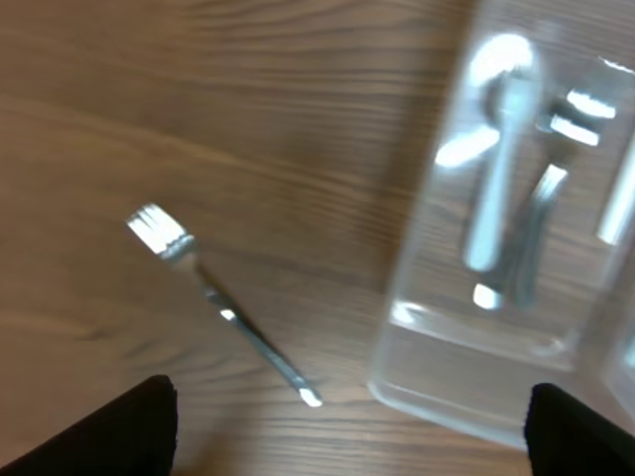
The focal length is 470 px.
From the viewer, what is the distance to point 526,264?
349mm

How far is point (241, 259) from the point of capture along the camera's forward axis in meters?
0.367

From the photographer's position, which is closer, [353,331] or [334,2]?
[334,2]

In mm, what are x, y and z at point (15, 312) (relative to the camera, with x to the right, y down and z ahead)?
(-238, 59, 392)

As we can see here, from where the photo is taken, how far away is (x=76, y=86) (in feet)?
1.150

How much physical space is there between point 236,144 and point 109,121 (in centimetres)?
9.3

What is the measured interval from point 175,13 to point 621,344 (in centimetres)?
41.8

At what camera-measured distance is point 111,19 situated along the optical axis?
33.9 centimetres

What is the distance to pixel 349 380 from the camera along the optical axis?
0.382 meters

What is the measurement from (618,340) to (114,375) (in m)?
0.406

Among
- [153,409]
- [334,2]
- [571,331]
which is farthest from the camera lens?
[571,331]

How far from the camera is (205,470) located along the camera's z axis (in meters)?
0.410

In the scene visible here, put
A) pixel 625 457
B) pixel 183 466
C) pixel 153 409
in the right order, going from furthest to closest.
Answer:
pixel 183 466, pixel 153 409, pixel 625 457

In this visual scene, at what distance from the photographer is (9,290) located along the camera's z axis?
388mm

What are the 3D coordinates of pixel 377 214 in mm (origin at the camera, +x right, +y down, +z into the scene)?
(45, -18, 351)

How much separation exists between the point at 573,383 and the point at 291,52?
0.337 m

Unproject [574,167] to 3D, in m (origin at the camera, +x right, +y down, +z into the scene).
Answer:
(0.189, -0.052, 0.331)

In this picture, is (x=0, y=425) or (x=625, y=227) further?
(x=0, y=425)

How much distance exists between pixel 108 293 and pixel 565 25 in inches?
15.45

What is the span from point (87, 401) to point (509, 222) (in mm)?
368

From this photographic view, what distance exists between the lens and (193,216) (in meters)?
0.363

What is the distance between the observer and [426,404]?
0.380 metres

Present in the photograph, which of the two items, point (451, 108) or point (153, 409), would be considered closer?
point (153, 409)
